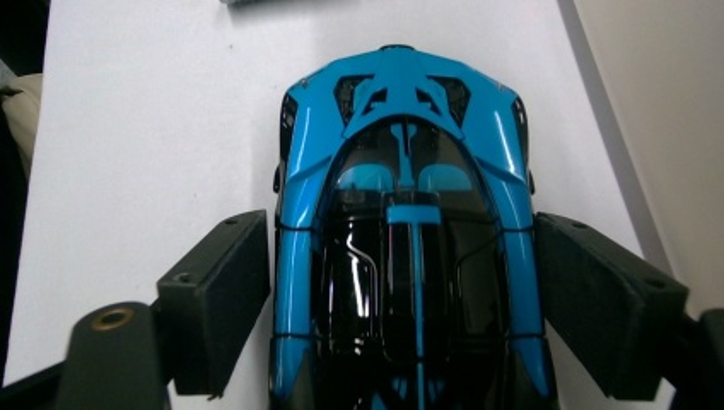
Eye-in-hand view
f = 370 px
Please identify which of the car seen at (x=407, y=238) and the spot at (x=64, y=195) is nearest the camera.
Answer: The car seen at (x=407, y=238)
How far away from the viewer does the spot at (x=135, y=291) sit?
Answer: 0.103 metres
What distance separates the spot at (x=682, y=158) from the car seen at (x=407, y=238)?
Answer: 0.112 metres
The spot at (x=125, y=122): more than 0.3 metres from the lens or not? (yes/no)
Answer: No
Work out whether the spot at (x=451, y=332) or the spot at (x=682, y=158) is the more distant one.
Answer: The spot at (x=682, y=158)
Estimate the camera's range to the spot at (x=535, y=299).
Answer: 0.076 metres
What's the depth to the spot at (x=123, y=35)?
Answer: 0.137 metres
